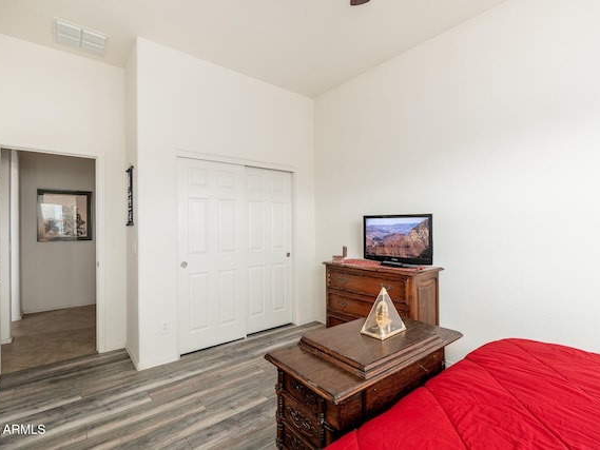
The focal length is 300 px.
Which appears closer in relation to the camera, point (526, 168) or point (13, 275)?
point (526, 168)

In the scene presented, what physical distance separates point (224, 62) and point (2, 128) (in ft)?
7.07

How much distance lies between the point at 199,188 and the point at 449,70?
2708 mm

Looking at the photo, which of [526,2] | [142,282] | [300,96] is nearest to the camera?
[526,2]

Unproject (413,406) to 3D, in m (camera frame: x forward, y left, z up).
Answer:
(1.04, -0.40, -0.63)

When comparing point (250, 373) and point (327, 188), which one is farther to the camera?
point (327, 188)

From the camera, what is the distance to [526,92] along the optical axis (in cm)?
228

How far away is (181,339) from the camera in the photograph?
3160 millimetres

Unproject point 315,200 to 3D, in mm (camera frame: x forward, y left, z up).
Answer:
(4254, -225, 341)

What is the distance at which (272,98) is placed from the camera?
3.85m

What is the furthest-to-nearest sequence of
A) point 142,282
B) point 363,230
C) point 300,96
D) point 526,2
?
point 300,96 → point 363,230 → point 142,282 → point 526,2

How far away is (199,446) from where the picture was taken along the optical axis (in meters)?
1.85

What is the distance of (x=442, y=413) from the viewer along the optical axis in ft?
3.25

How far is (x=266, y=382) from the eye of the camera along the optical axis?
2.58m

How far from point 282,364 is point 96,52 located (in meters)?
3.52

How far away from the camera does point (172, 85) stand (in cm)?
308

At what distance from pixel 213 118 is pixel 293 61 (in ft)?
3.52

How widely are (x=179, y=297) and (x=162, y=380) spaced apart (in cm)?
79

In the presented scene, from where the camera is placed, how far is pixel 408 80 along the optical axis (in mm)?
3061

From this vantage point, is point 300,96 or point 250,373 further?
point 300,96

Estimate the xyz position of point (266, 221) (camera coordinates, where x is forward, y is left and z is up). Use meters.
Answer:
(3.88, 0.43, 0.04)

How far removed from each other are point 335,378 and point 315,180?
3.32 meters

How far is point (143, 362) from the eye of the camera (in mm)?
2863
